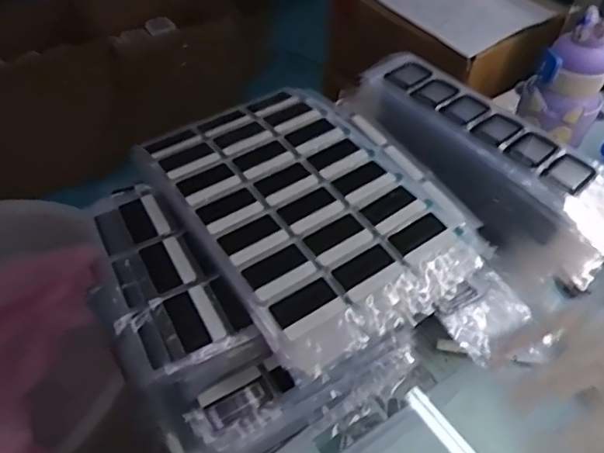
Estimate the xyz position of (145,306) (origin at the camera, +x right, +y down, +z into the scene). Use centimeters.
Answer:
(-13.0, 6.7, 42.7)

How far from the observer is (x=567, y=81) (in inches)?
23.08

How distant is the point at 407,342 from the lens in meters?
0.486

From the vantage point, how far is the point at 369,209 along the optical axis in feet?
1.543

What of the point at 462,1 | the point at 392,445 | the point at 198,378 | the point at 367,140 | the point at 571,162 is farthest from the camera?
the point at 462,1

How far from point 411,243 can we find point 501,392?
0.598ft

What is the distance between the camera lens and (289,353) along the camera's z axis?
0.393 meters

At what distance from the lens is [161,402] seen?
0.407 m

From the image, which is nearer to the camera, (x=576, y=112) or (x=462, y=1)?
(x=576, y=112)

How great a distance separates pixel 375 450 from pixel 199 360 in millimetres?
176

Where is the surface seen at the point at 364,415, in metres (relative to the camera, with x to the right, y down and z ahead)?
(0.057, 0.171, 0.468)

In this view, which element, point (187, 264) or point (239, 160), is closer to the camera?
point (187, 264)

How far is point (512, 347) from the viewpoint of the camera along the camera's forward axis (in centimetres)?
52.6

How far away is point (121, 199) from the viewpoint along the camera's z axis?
0.501 meters

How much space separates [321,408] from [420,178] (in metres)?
0.240

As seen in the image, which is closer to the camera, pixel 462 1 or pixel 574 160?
pixel 574 160

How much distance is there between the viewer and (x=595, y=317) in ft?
1.828

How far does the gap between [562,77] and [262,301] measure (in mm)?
435

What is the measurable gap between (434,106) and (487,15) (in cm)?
44.9

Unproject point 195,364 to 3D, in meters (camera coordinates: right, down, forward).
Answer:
(-0.083, 0.107, 0.399)

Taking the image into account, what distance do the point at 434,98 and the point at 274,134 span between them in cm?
18.1

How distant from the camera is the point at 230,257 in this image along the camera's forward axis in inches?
17.12

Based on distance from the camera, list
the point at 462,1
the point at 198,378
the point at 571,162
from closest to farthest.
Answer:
the point at 198,378 < the point at 571,162 < the point at 462,1
